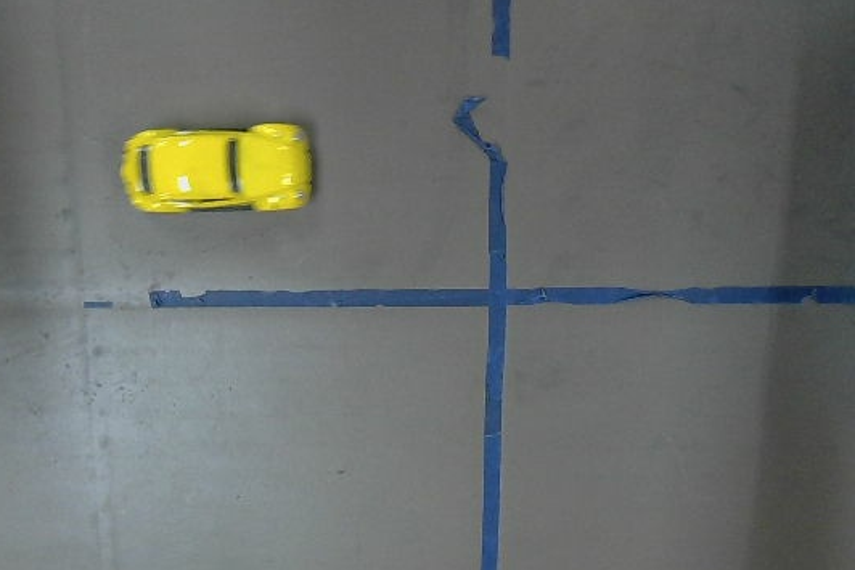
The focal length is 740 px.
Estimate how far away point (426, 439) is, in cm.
45.9
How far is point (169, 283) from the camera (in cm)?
45.2
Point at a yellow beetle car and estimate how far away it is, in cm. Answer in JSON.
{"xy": [174, 172], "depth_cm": 42.3}
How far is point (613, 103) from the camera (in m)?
0.415
